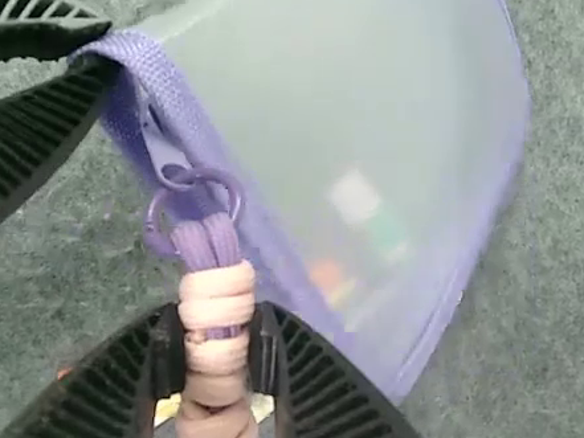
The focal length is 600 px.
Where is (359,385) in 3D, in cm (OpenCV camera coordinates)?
(1.2, 2.9, 10.3)

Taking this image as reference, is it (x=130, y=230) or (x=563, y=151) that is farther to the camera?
(x=563, y=151)

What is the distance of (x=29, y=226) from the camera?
268 mm

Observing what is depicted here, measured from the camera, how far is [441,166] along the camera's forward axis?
0.963 ft

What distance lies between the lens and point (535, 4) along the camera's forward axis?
321 mm

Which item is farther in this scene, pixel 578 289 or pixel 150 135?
pixel 578 289

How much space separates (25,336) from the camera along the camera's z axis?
265 mm

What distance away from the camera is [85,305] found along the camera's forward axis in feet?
0.889

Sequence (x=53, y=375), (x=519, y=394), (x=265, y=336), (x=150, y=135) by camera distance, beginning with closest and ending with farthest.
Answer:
(x=265, y=336), (x=150, y=135), (x=53, y=375), (x=519, y=394)

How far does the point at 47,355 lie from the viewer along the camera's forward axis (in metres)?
0.267

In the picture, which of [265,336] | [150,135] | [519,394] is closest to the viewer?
[265,336]

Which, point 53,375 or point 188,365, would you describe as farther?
point 53,375

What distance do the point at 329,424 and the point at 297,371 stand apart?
1.7 centimetres

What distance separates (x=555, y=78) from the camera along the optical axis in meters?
0.321

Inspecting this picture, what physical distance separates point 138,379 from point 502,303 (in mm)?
246

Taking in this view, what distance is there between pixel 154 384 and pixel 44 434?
27 millimetres

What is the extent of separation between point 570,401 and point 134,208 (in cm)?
24.2

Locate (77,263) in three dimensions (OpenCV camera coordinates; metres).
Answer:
(-0.099, 0.021, 0.271)

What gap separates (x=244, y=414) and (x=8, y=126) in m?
0.080

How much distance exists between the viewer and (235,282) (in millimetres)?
129

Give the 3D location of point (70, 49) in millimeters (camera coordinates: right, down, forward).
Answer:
(-59, -46, 159)

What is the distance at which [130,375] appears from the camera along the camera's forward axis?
10.6 centimetres
